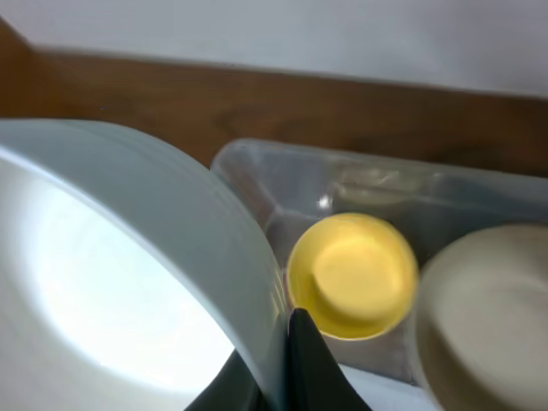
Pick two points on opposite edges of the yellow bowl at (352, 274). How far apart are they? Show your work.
True size ≈ 11.5 cm
Opposite edges: (352, 214), (352, 339)
Size in the image = 339 - 214 = 125 px
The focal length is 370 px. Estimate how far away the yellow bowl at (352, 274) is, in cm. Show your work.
Distance = focal length * true size / size in the image = 370 * 11.5 / 125 = 34.0 cm
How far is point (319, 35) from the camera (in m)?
0.45
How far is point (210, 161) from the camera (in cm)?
50.5
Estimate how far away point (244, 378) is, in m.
0.06
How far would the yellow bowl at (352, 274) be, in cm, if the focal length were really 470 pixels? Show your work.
Distance = focal length * true size / size in the image = 470 * 11.5 / 125 = 43.2 cm
